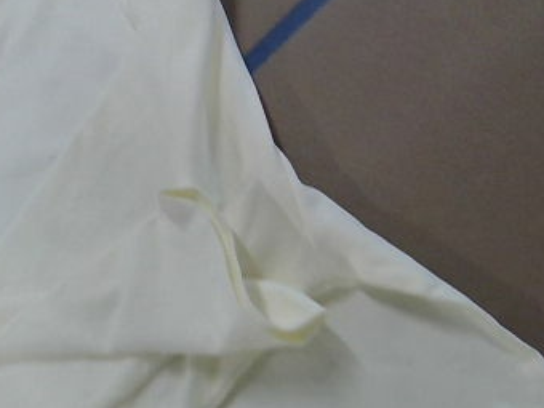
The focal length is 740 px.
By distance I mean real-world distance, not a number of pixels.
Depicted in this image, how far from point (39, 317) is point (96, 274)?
0.134 feet

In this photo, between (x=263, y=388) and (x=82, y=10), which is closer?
(x=263, y=388)

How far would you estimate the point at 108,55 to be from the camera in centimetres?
37.5

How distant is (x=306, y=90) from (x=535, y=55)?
9.8 cm

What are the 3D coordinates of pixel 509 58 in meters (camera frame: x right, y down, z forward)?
(0.098, -0.060, 0.317)

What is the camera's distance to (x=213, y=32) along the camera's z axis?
14.04 inches

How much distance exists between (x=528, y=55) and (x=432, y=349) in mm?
127

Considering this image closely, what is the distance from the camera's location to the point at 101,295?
34.8cm

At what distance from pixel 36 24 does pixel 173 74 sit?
91 mm

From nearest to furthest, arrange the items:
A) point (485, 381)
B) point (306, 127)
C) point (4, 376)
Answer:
point (485, 381)
point (306, 127)
point (4, 376)

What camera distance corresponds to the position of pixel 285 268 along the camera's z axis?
1.065 ft

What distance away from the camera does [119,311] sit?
0.34m

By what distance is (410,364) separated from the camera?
304 mm

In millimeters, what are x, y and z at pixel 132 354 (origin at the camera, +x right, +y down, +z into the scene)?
(-66, 70, 340)

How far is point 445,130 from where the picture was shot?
0.32m

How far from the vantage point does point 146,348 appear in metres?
0.33

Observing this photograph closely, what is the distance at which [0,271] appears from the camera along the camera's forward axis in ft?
1.24

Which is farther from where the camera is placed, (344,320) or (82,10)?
(82,10)

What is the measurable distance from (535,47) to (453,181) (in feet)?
0.20

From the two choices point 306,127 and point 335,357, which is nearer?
point 335,357

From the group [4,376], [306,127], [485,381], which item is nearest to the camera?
[485,381]

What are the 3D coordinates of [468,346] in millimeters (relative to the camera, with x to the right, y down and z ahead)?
(79, 58, 300)

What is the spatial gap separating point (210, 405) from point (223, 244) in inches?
2.85
